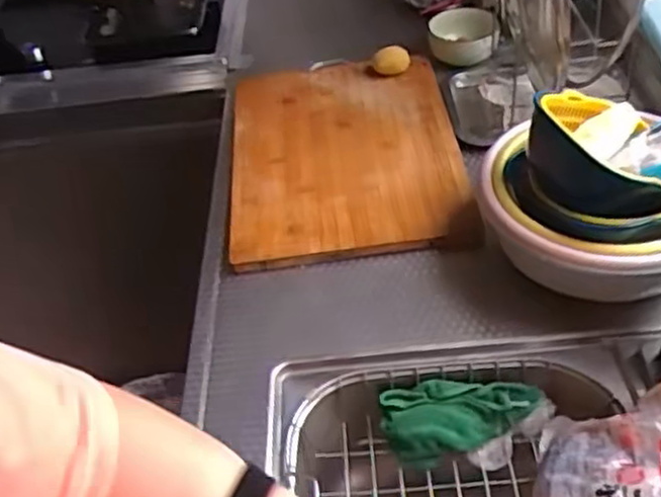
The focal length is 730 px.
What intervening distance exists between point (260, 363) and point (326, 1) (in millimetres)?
1005

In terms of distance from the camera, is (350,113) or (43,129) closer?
(350,113)

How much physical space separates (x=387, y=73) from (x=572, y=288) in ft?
1.668

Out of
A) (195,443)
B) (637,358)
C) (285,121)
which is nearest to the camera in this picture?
(195,443)

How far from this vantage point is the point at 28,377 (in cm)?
34.7

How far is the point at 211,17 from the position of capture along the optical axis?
1516 mm

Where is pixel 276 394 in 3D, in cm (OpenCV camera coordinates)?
(-5.4, 14.6, 73.3)

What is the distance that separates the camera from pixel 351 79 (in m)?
1.118

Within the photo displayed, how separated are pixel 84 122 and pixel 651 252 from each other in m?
0.978

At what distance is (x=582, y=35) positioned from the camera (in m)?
1.000

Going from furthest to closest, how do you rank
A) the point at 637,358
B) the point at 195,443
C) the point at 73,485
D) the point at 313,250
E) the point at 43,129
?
the point at 43,129, the point at 313,250, the point at 637,358, the point at 195,443, the point at 73,485

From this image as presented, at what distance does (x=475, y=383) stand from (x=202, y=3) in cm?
105.0

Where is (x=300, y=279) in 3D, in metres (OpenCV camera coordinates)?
(-0.035, 0.036, 0.852)

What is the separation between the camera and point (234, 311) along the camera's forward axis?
82.3 cm

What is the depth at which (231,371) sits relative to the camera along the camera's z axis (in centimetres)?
76.5

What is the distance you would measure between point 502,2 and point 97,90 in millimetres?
697

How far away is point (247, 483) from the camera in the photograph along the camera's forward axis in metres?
0.390

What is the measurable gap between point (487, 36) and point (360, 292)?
497 millimetres

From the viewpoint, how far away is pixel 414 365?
2.440 ft

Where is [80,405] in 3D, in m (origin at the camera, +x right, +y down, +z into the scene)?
(-0.125, 0.078, 0.365)

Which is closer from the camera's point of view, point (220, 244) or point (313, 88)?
point (220, 244)

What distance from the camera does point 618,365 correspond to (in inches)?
28.51

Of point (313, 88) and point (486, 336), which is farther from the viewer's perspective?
point (313, 88)
